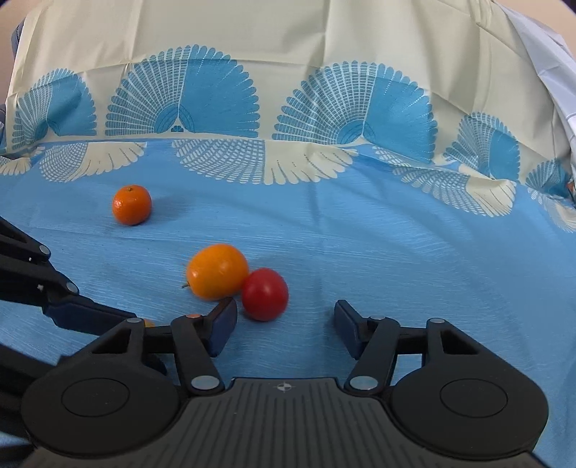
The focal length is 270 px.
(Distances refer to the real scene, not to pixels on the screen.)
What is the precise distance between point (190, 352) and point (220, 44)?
426 mm

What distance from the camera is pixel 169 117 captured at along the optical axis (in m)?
0.367

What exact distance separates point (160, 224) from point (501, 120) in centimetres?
61.1

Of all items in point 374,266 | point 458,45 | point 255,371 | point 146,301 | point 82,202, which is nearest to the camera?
point 255,371

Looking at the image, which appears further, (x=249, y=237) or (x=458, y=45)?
(x=458, y=45)

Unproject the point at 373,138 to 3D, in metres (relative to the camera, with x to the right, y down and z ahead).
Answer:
(0.137, -0.163, 0.385)

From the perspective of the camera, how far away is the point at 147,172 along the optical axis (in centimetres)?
29.4

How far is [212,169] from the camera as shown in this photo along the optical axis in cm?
30.5

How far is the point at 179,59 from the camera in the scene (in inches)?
12.73

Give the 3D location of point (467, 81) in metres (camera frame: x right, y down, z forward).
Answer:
(0.325, -0.289, 0.337)

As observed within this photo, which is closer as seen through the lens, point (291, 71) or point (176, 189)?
point (176, 189)

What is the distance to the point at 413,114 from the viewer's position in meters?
0.350

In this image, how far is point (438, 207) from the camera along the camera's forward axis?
27.5 cm

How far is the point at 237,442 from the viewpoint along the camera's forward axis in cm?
3.9

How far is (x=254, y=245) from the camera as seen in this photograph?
201 millimetres

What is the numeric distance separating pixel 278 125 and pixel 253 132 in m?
0.040

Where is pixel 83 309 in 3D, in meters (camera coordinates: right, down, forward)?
(-0.094, 0.031, 0.097)

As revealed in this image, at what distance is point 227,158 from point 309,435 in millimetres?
330

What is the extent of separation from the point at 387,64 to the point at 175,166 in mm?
345

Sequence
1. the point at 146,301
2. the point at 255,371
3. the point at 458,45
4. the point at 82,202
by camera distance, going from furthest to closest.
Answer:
1. the point at 458,45
2. the point at 82,202
3. the point at 146,301
4. the point at 255,371

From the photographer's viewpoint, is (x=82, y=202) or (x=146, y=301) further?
(x=82, y=202)

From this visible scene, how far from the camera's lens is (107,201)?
24.0cm

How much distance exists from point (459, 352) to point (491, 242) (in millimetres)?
234
